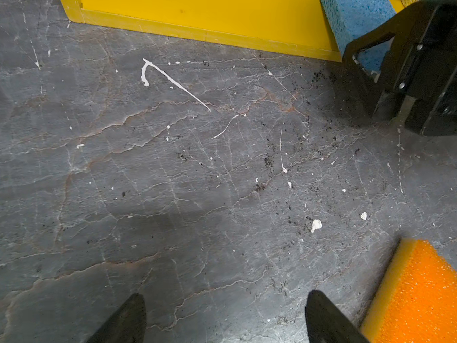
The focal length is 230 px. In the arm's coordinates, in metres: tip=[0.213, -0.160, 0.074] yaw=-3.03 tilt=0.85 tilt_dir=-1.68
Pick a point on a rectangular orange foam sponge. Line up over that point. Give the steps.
Rectangular orange foam sponge: pixel (424, 316)
Going straight down, the gripper lands at: (201, 294)
Error right in the image ≈ 0.164 m
Error up in the image ≈ -0.017 m
Image right, in the arm's axes = (cos(yaw), sin(yaw)) = (cos(-3.03), sin(-3.03)) = (-0.994, -0.111)
Image up, in the arm's axes = (-sin(yaw), cos(yaw)) = (0.111, -0.994)
Move = error right × image right + error up × image up = 0.164 × (-0.994, -0.111) + (-0.017) × (0.111, -0.994) = (-0.165, -0.001) m
Goal = tip + move = (0.213, -0.160) + (-0.165, -0.001) = (0.048, -0.161) m
Distance to move = √((-0.165)² + (-0.001)²) = 0.165 m
Already lined up (within 0.02 m)? 0.165 ≥ 0.02, so no
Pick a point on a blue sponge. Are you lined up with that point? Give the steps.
Blue sponge: pixel (359, 9)
Going straight down, the gripper lands at: (201, 294)
Error right in the image ≈ 0.147 m
Error up in the image ≈ 0.248 m
Image right, in the arm's axes = (cos(yaw), sin(yaw)) = (cos(-3.03), sin(-3.03)) = (-0.994, -0.111)
Image up, in the arm's axes = (-sin(yaw), cos(yaw)) = (0.111, -0.994)
Move = error right × image right + error up × image up = 0.147 × (-0.994, -0.111) + 0.248 × (0.111, -0.994) = (-0.119, -0.263) m
Goal = tip + move = (0.213, -0.160) + (-0.119, -0.263) = (0.094, -0.423) m
Distance to move = √((-0.119)² + (-0.263)²) = 0.289 m
Lined up (within 0.02 m)? 0.289 ≥ 0.02, so no
